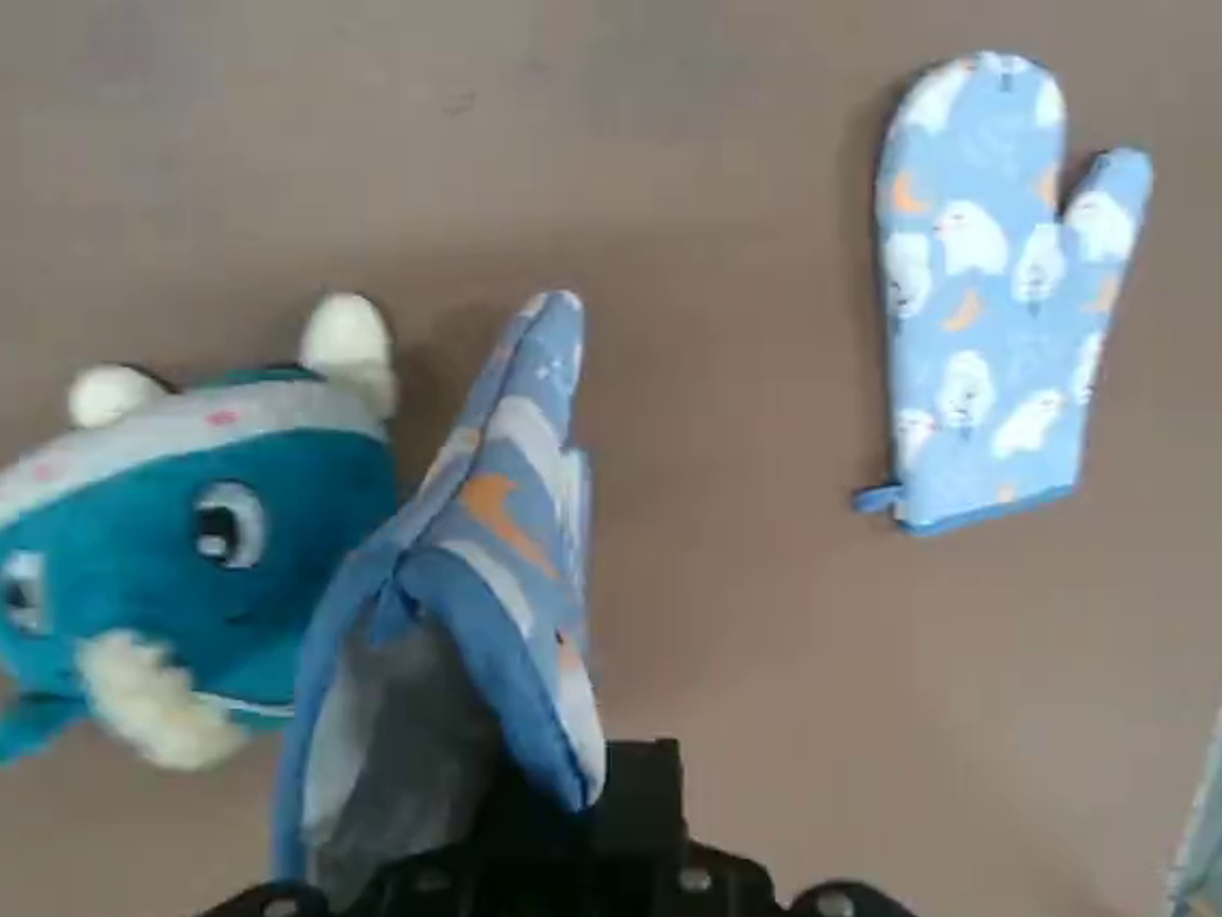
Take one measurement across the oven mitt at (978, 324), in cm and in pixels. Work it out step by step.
Real size ≈ 25.7 cm
Endpoints: (927, 534), (1041, 69)
Apparent size = √((1041 - 927)² + (534 - 69)²) = 479 px
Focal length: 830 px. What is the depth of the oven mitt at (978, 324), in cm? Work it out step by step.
Depth = focal length × real size / apparent size = 830 × 25.7 / 479 = 44.5 cm
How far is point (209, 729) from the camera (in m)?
0.250
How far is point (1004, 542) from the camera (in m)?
0.564
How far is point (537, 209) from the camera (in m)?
0.392
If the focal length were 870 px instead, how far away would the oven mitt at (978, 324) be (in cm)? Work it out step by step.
Depth = focal length × real size / apparent size = 870 × 25.7 / 479 = 46.7 cm
